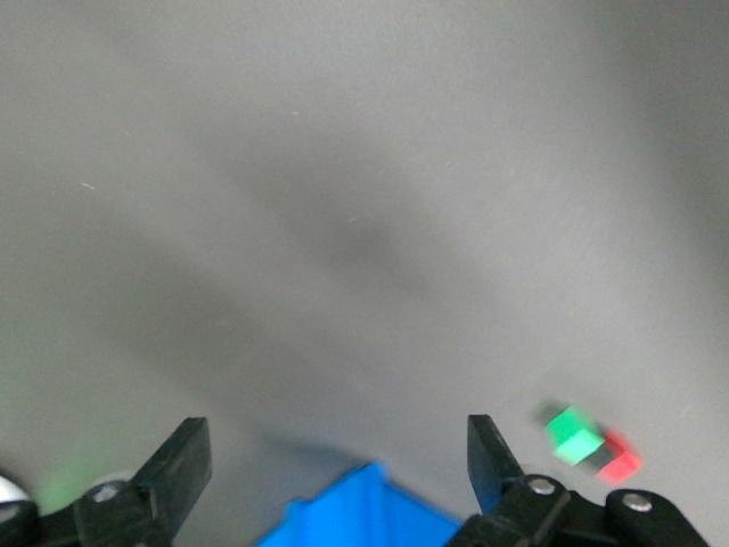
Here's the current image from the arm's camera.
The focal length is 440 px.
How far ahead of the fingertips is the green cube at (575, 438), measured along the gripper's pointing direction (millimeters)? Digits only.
302
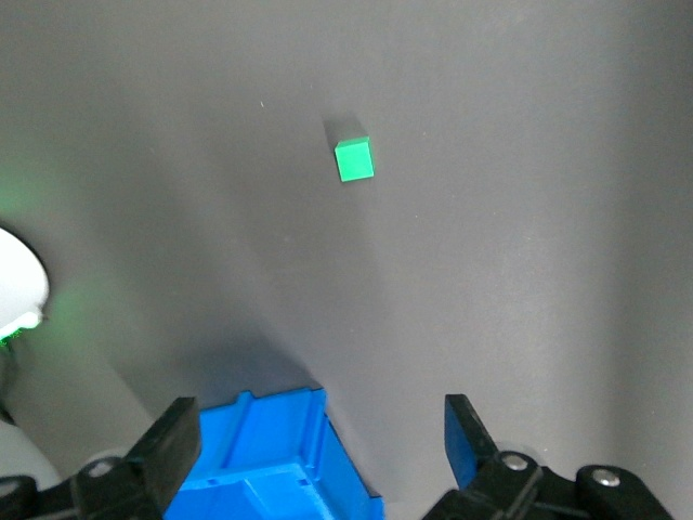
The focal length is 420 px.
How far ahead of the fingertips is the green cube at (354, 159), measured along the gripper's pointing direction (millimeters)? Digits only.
296
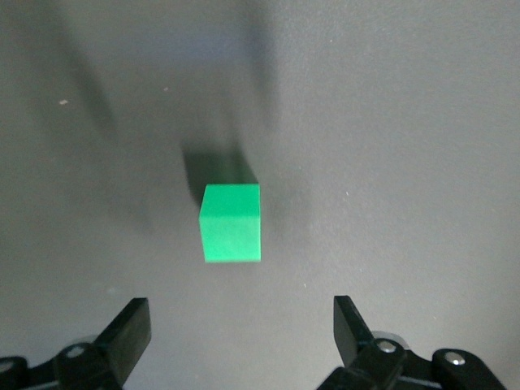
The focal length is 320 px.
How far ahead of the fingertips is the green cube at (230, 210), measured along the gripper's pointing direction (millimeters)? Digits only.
22
